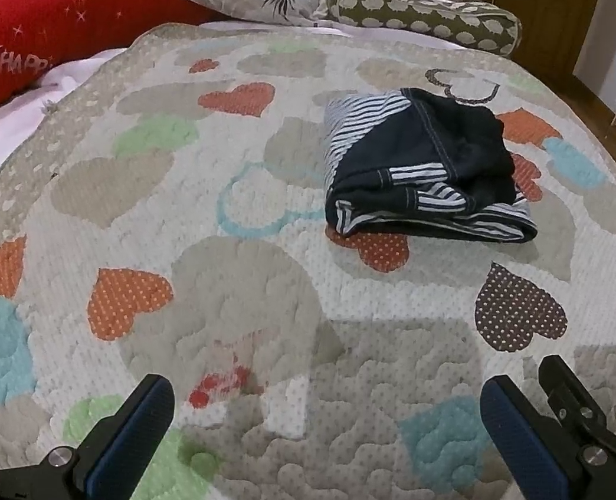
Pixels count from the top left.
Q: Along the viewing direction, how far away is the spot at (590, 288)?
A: 22.9 cm
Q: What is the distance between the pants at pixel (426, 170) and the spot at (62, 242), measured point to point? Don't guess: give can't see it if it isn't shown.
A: 28.0 cm
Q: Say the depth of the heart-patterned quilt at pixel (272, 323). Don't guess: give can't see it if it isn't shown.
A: 20.7 cm
